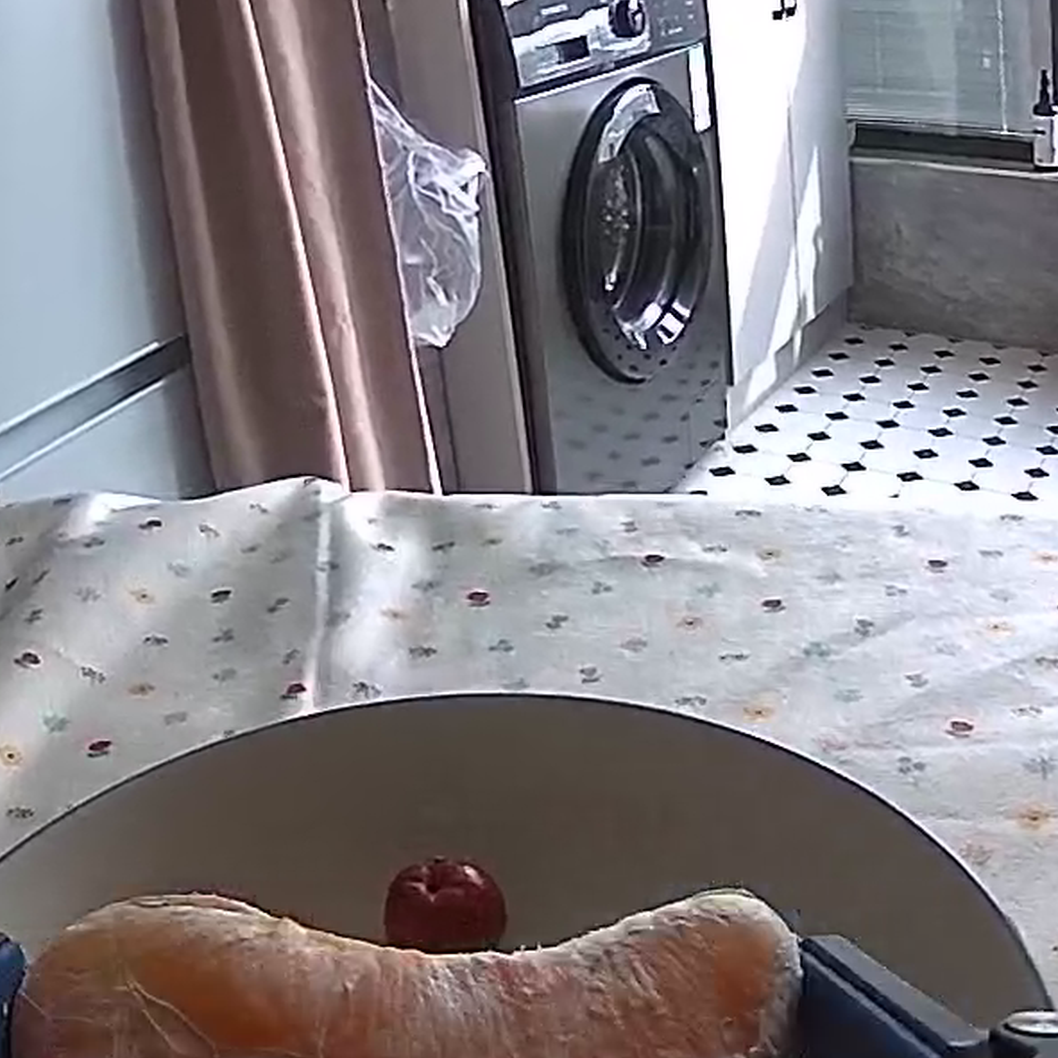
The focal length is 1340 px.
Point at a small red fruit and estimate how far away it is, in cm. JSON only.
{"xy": [444, 906], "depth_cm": 25.6}
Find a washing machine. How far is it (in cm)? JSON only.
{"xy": [595, 67], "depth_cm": 166.2}
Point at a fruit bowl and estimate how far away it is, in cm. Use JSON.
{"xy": [604, 810], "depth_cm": 27.0}
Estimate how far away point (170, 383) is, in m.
1.218
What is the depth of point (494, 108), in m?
1.521
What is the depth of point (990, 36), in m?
2.358
